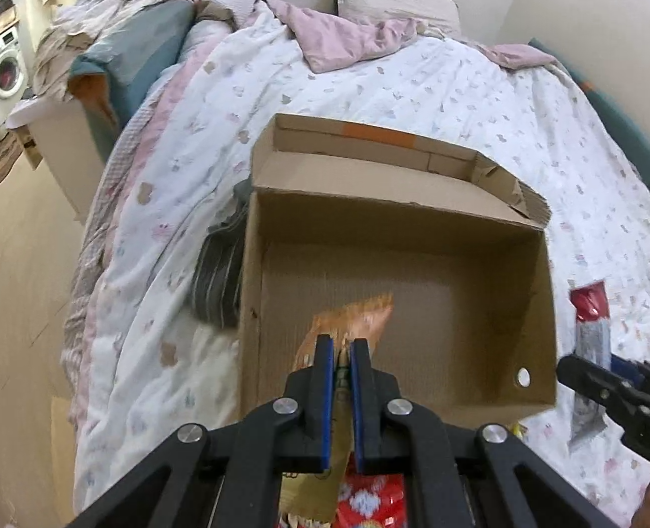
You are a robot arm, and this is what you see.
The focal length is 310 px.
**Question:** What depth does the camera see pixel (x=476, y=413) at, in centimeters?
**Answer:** The depth is 23.8 centimeters.

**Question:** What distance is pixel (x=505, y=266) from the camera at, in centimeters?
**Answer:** Approximately 31.4 centimeters.

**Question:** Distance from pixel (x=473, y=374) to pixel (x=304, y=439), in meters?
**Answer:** About 0.299 meters apart.

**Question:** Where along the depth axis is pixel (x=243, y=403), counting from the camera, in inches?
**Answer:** Its depth is about 7.3 inches.

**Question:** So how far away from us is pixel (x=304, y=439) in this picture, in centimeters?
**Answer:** Close to 6.9 centimeters.

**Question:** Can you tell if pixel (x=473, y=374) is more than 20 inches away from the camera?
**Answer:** no

